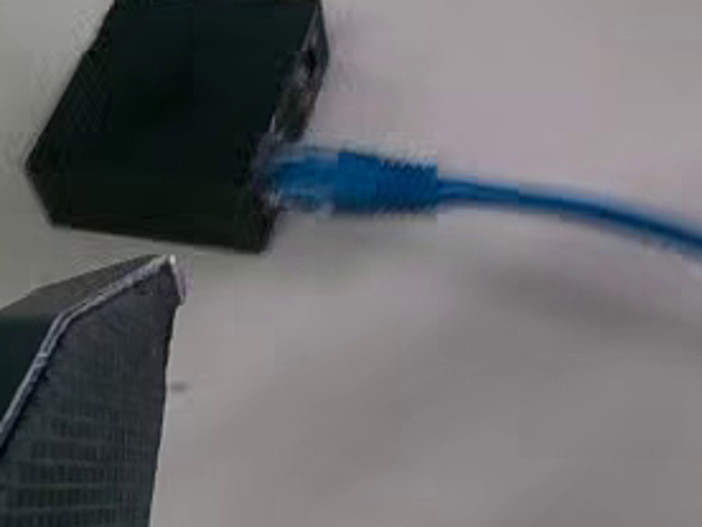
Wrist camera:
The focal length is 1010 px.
Of the surface at (237, 72) and the surface at (359, 413), the one in front from the camera's view is the surface at (359, 413).
The surface at (512, 398) has a depth from the camera of 7 inches.
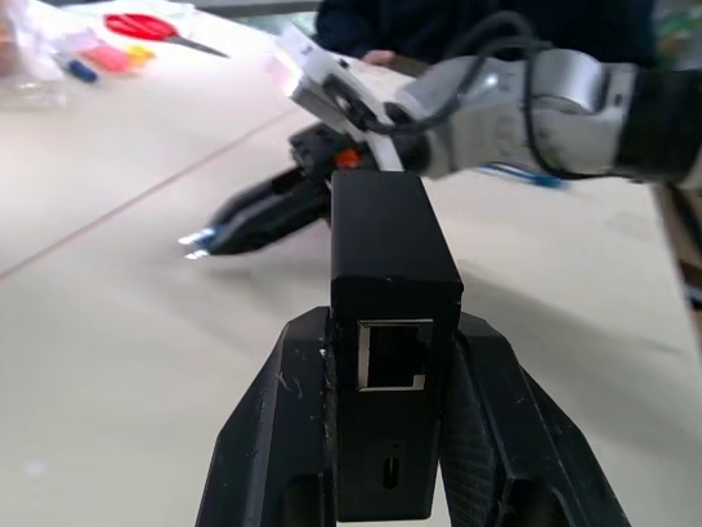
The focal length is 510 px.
Of the surface at (166, 71) and the surface at (385, 219), the one in front from the camera's view is the surface at (385, 219).
The surface at (146, 63) has a depth from the camera of 22 inches.
